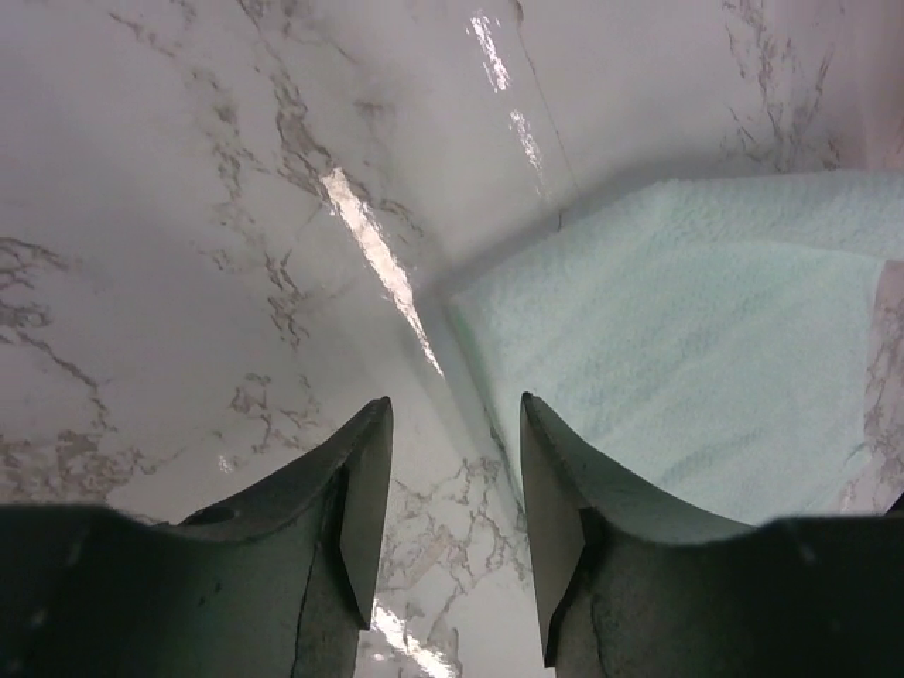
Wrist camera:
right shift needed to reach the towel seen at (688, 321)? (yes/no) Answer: yes
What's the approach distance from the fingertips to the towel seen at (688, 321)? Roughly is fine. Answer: 7 cm or so.
